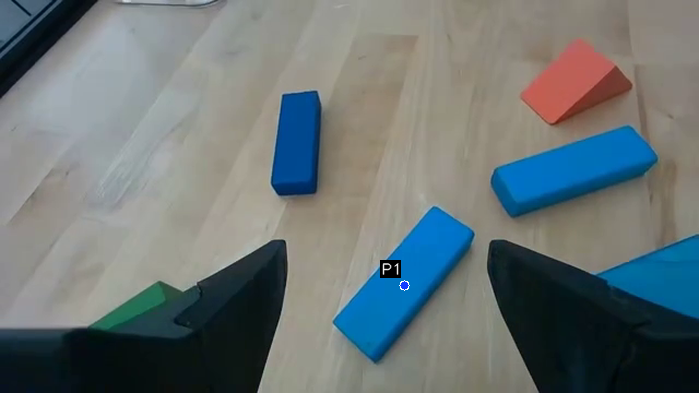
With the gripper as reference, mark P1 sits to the right.
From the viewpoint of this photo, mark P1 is 16.1 cm away.
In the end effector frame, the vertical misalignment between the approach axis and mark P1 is 3.6 cm down.
